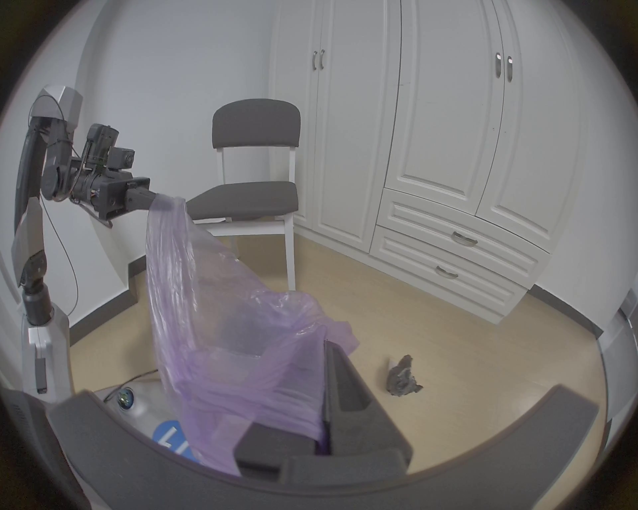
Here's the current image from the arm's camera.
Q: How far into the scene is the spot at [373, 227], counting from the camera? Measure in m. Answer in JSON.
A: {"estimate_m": 0.836}
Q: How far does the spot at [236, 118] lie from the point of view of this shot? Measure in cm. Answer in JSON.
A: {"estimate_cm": 55.6}
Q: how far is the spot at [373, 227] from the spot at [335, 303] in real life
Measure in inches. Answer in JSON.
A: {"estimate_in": 16.4}
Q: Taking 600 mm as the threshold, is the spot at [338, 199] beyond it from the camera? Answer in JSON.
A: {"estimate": true}
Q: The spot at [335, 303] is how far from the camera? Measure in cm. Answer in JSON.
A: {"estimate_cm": 74.0}
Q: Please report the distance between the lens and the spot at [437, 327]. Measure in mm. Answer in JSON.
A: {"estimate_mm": 630}
